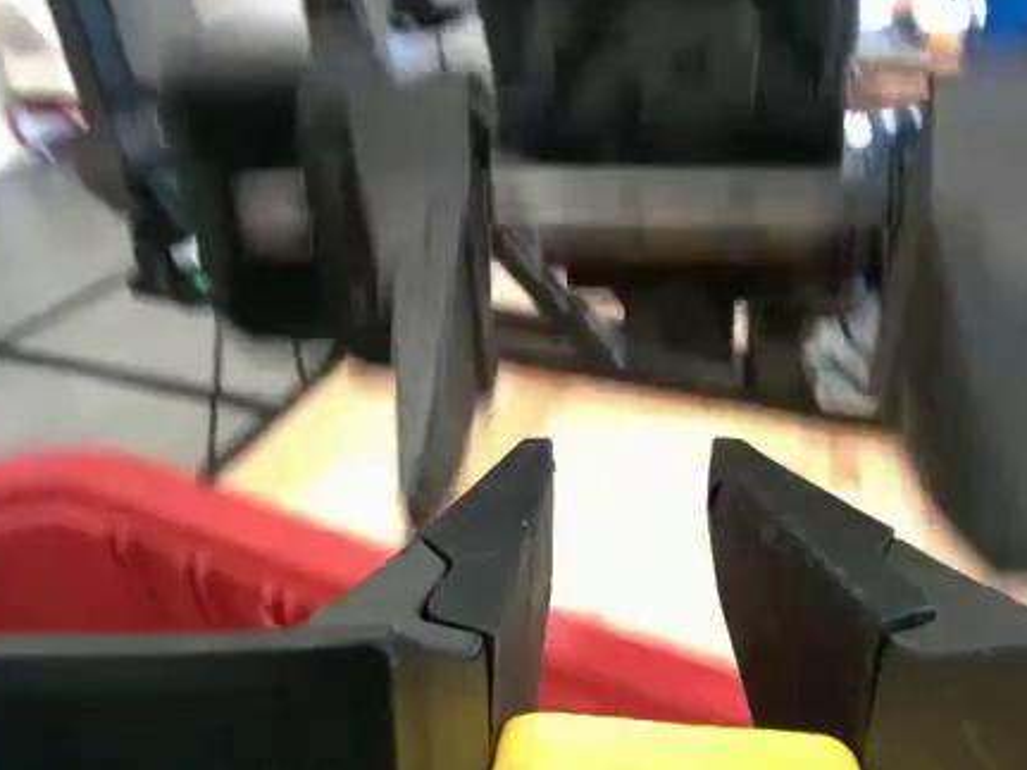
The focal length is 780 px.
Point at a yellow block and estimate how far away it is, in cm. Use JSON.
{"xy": [558, 744], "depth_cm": 6.0}
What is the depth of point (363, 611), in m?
0.062
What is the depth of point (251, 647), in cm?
3.6
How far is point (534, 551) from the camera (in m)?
0.080
